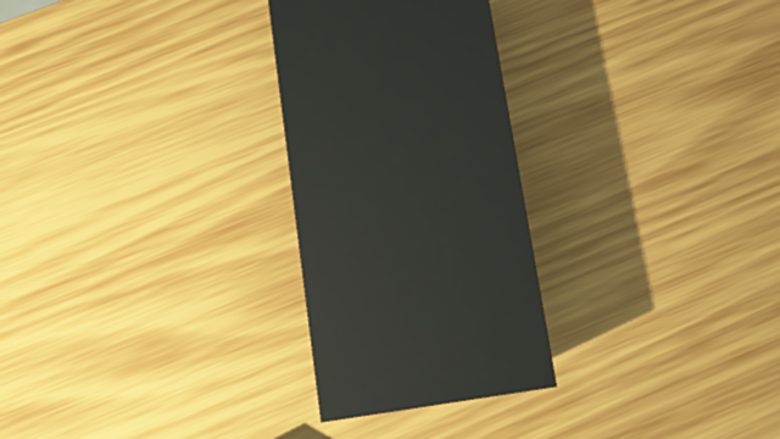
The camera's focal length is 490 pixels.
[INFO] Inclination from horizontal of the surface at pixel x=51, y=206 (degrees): 0
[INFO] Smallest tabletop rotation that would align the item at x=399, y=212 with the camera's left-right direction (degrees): 82
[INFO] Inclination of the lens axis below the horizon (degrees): 84
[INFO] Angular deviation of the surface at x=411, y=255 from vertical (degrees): 90
